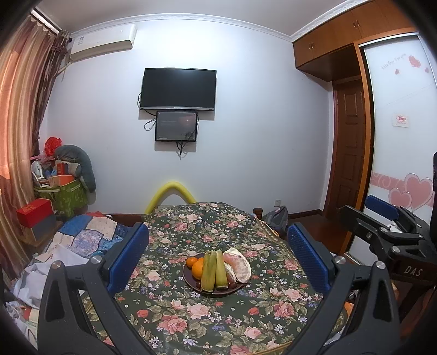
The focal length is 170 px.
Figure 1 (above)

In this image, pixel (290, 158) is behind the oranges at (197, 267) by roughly 5.0 feet.
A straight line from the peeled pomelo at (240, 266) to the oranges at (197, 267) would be 0.4 feet long.
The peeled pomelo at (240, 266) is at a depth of 1.4 feet.
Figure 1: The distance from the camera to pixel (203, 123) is 5.3 feet.
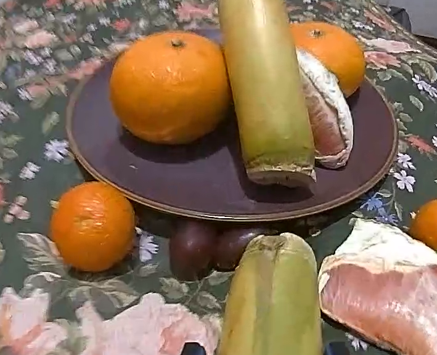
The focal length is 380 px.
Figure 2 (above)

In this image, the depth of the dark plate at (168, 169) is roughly 0.6 feet.
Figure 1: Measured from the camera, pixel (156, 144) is 5.1 feet away.
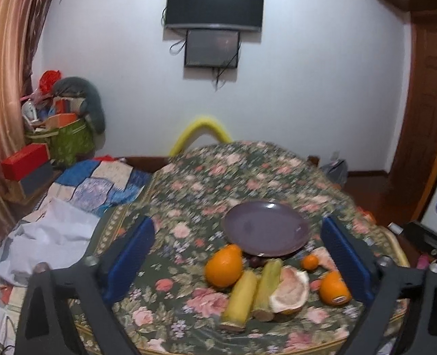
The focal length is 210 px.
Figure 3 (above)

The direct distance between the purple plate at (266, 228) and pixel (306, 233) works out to 0.3 feet.
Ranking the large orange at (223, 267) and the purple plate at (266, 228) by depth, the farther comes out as the purple plate.
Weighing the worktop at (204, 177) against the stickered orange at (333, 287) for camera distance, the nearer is the stickered orange.
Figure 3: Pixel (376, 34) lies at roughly 4.0 feet from the camera.
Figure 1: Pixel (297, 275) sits 1.4 feet from the camera.
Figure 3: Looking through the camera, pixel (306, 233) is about 1.4 feet away.
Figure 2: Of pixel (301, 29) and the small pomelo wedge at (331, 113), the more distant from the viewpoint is pixel (301, 29).
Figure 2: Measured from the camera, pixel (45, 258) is 0.5 feet away.
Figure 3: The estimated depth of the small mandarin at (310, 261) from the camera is 1.1 feet.
